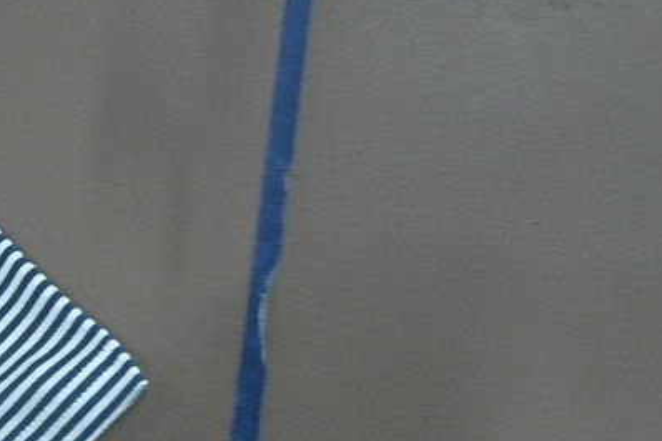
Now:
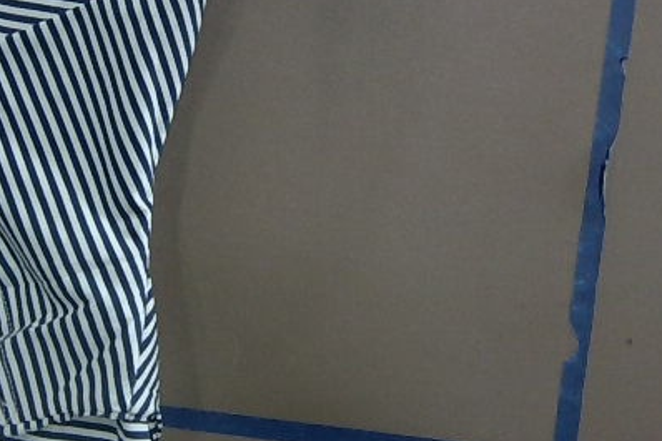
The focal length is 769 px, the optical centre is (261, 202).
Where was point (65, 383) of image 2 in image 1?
out of view
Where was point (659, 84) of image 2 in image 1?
[329, 198]
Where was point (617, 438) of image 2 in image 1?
out of view
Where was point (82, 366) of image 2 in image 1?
out of view
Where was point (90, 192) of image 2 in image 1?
out of view
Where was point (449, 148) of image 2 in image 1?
[88, 275]
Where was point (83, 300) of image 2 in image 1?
out of view
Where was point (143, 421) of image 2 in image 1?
out of view
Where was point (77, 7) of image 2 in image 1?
out of view
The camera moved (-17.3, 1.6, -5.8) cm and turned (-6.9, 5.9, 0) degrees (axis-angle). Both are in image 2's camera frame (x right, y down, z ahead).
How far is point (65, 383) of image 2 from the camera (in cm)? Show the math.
In image 1: out of view, so can't triangulate
Depth ≈ 33.0 cm
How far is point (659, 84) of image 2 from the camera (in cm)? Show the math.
In image 1: (329, 198)
Lens distortion: small
Corrected for the turn = (329, 198) rotated by (6.9, -5.9, 0) degrees = (250, 105)
Disparity in x = 250 − 659 = -409 px
Pixels from centre = 250 − 261 = -11 px
Depth = (focal length × move right − pixels from centre × move ahead) ÷ disparity = (769 × (-17.3) − (-11) × (-5.8)) ÷ (-409) = (-13303.7 − 63.8) ÷ (-409) = -13367.5 ÷ (-409) = 32.7 cm
